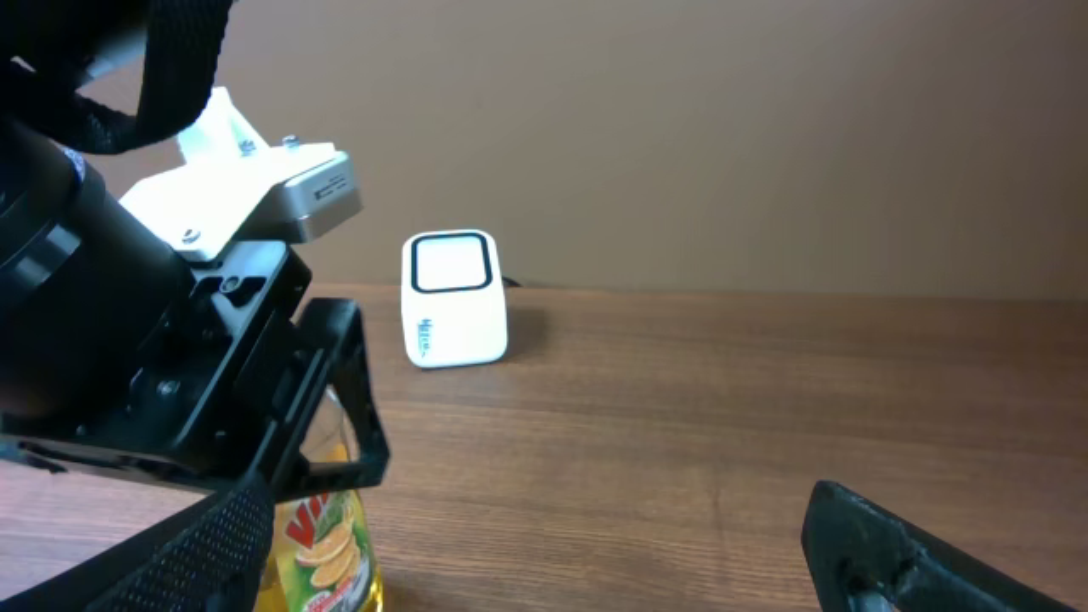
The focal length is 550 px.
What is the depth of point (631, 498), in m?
0.347
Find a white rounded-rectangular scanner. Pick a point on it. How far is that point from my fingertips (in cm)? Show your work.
Where the fingertips would meet: at (537, 507), depth: about 9.5 cm
White rounded-rectangular scanner: at (451, 274), depth: about 50.3 cm
Ahead = object depth - fingertip depth = 50.3 - 9.5 = 40.8 cm
Right of the fingertips: about -7.9 cm
Down from the fingertips: about -6.2 cm
Straight-line distance = sqrt(ahead^2 + right^2 + down^2) = sqrt(40.8^2 + (-7.9)^2 + (-6.2)^2) = 42.0 cm
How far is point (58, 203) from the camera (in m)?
0.117
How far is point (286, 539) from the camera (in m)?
0.214
